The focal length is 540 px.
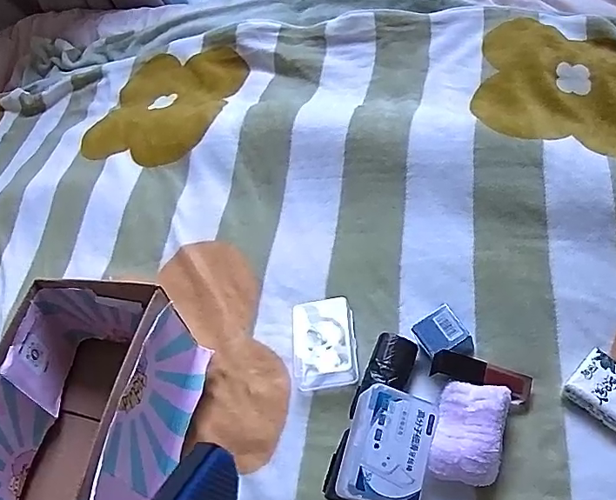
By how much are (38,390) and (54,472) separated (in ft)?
0.263

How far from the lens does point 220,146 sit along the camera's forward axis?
646 mm

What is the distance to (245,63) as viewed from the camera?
0.759m

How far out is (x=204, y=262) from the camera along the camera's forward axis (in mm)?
571

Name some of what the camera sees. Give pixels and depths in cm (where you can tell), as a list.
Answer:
- blue box (440, 330): 42.6 cm
- blanket (423, 190): 53.2 cm
- patterned tissue pack (606, 388): 35.9 cm
- pink cloth (472, 432): 35.6 cm
- small clear box (324, 344)

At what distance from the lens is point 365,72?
0.683 m

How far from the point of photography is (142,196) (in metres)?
0.642

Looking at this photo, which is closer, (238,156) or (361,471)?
(361,471)

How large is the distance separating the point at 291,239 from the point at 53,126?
1.892 feet

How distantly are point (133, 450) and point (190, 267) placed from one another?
0.229 m

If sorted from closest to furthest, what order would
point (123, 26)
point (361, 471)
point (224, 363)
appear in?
point (361, 471)
point (224, 363)
point (123, 26)

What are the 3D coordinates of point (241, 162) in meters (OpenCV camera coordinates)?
(-0.082, -0.104, 0.629)

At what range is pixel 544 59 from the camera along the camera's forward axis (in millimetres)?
581

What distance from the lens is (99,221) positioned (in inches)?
25.19

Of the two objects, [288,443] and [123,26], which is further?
[123,26]

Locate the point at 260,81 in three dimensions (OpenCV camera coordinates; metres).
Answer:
(-0.076, -0.235, 0.729)

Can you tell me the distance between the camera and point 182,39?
841 mm

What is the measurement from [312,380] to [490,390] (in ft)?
0.512
